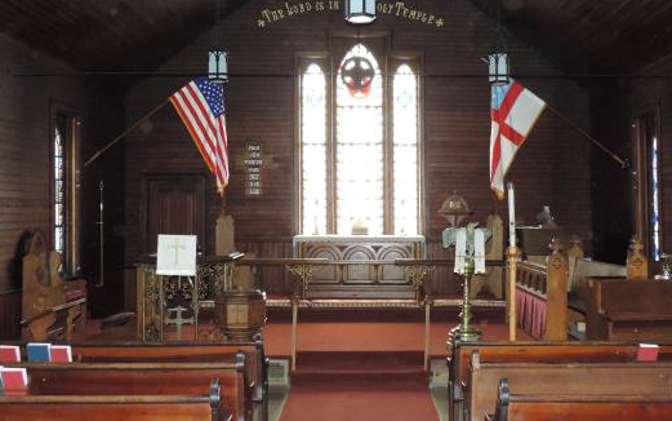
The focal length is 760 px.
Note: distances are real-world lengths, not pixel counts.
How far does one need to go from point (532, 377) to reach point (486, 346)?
0.70m

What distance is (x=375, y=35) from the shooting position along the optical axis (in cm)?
1196

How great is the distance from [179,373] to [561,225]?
8.89m

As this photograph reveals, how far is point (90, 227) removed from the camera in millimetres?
10584

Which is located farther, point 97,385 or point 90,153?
point 90,153

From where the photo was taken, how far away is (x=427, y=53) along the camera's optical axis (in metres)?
11.9

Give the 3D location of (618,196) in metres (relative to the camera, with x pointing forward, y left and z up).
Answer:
(10.53, -3.96, 0.19)

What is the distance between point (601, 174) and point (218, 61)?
19.4 feet

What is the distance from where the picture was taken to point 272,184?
11814mm

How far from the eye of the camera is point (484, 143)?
38.4ft

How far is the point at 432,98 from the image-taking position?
1184cm

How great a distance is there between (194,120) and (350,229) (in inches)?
135

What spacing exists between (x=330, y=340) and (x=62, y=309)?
123 inches

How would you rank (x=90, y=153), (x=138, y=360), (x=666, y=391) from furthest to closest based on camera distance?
(x=90, y=153) → (x=138, y=360) → (x=666, y=391)

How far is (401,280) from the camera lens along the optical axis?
34.6 feet

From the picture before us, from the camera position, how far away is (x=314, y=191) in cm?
1199

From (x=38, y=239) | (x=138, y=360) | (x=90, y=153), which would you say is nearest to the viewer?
(x=138, y=360)

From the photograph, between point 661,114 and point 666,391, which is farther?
point 661,114

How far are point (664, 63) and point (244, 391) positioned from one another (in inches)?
290

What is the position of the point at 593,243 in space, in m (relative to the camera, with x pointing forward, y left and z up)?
(11.66, -4.00, -0.51)

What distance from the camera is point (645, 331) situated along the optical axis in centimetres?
616

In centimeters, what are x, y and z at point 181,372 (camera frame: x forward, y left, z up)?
(391, 78, -82)

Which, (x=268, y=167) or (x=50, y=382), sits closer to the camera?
(x=50, y=382)
